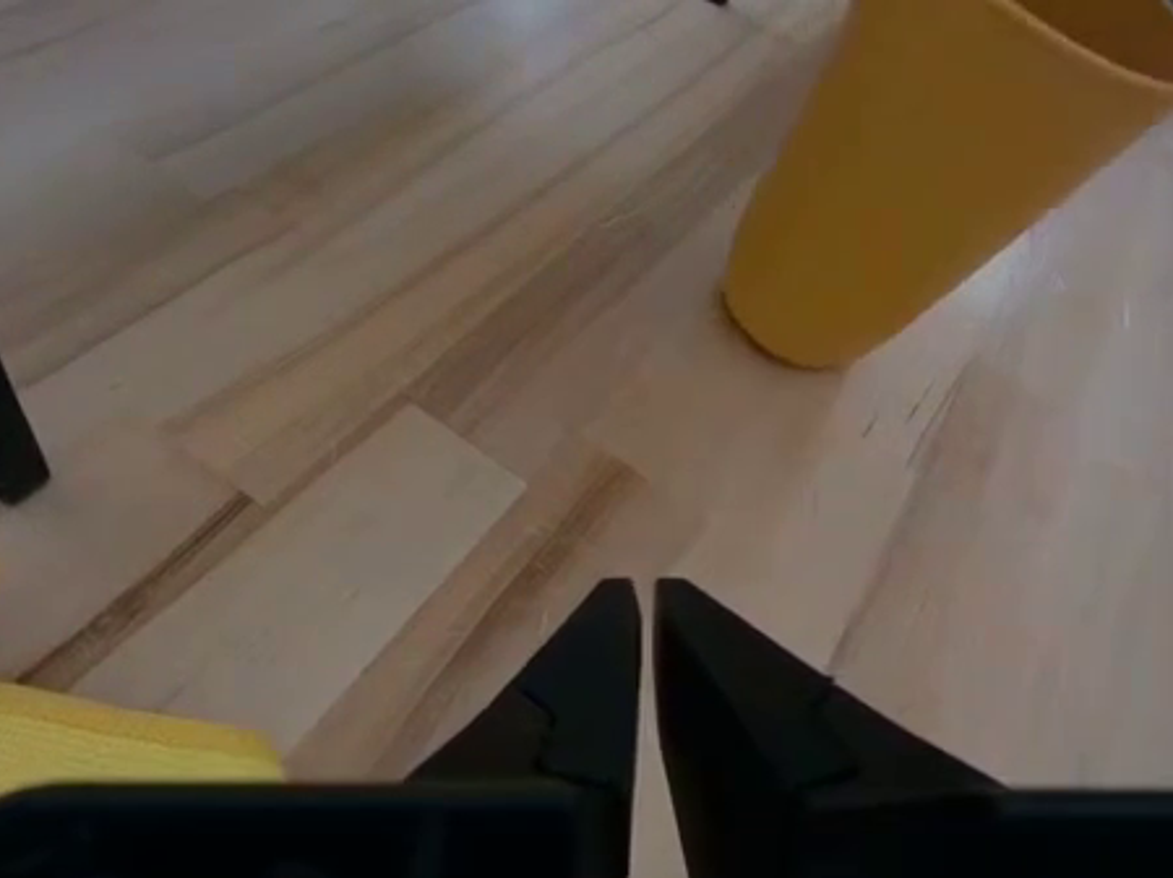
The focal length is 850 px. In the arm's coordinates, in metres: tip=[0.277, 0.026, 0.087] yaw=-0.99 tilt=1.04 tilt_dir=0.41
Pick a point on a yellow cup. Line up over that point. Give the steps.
Yellow cup: at (981, 95)
Going straight down, the gripper lands at: (498, 831)
Gap right in the picture ≈ 0.075 m
Gap up in the picture ≈ 0.129 m
Picture right, in the arm's axes = (cos(yaw), sin(yaw)) = (cos(-0.99), sin(-0.99)) = (0.549, -0.836)
Picture up, in the arm's axes = (-sin(yaw), cos(yaw)) = (0.836, 0.549)
Move = gap right · picture right + gap up · picture up = 0.075 · (0.549, -0.836) + 0.129 · (0.836, 0.549) = (0.149, 0.008) m
New position = tip + move = (0.277, 0.026) + (0.149, 0.008) = (0.426, 0.034) m
Distance to move = √(0.149² + 0.008²) = 0.149 m
Lined up to begin with (within 0.02 m)? 0.149 ≥ 0.02, so no
